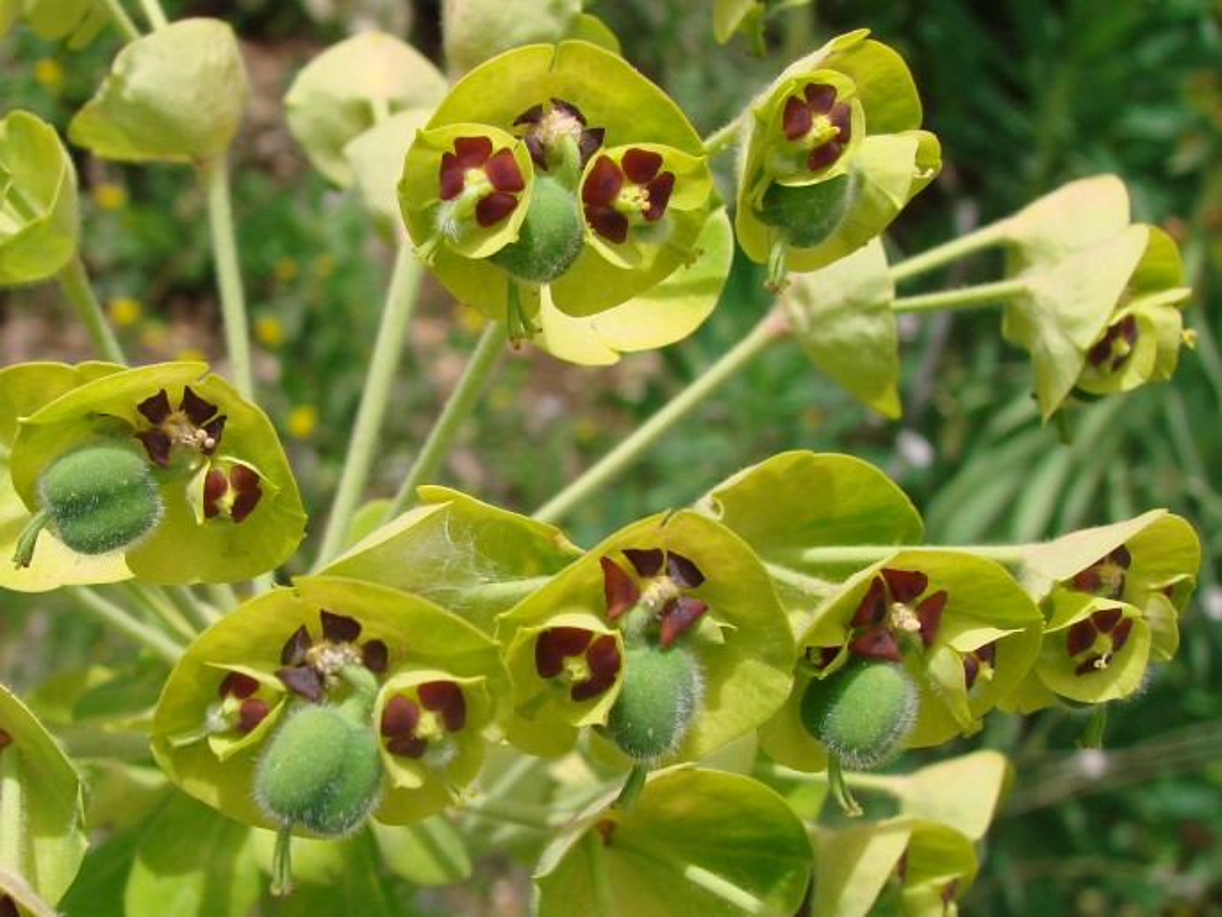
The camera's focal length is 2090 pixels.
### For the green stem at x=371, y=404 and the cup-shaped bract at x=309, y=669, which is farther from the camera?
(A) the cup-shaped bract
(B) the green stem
B

